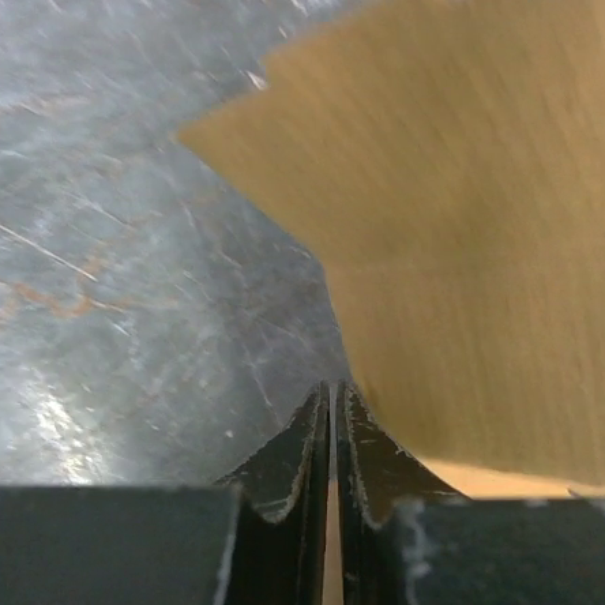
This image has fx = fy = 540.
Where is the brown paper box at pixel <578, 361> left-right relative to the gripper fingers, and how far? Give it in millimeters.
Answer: 47 millimeters right.
